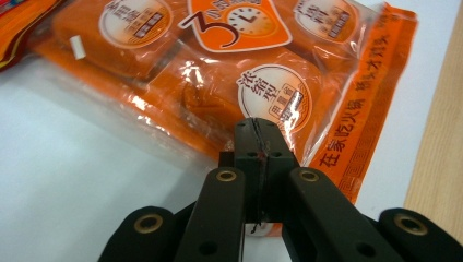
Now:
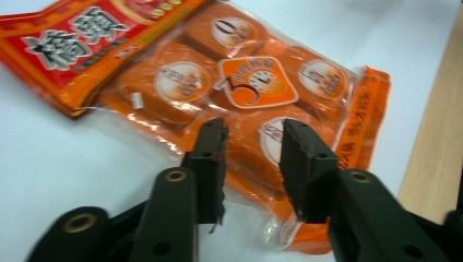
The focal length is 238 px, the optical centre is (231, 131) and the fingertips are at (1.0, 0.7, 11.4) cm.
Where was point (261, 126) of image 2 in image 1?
[240, 75]
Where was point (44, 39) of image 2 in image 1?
out of view
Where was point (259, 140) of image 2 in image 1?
[236, 93]
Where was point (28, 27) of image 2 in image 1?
out of view
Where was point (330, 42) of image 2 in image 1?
out of view
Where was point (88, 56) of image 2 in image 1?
out of view
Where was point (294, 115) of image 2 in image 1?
[285, 62]
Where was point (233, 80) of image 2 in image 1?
[204, 17]
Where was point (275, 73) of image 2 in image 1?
[263, 10]
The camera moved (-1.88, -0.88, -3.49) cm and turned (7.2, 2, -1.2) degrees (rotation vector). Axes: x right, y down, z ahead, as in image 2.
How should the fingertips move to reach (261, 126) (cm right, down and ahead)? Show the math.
Match in image 1: (240, 75)
Lens distortion: small
Corrected for the turn = (240, 75) rotated by (-7.2, -2, 1.2) degrees = (232, 106)
Parallax in x = 232 - 261 = -29 px
Pixels from centre = 232 - 231 = 1 px
Depth = (focal length · move right - pixels from centre · move ahead) / parallax = (238 · (-1.88) - 1 · (-3.49)) / (-29) = (-447.44 - (-3.49)) / (-29) = -443.95 / (-29) = 15.3 cm
Right of the camera = (x - centre x) · depth / focal length = (261 - 231) · 15.3 / 238 = 1.9 cm
Down from the camera = (y - centre y) · depth / focal length = (126 - 131) · 15.3 / 238 = -0.3 cm
From the fingertips = (right, down, depth) - fingertips = (1.9, -0.3, 15.3) - (1.0, 0.7, 11.4) = (0.9, -1.0, 3.9) cm
Between the fingers? no
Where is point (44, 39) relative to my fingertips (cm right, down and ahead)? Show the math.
Match in image 1: out of view, so can't triangulate
Depth by eye ≈ 16.4 cm
Right of the camera ≈ -13.1 cm
Down from the camera ≈ -6.4 cm
From the fingertips = (right, down, depth) - fingertips = (-13.1, -6.4, 16.4) - (1.0, 0.7, 11.4) = (-14.1, -7.1, 5.0) cm
Between the fingers? no
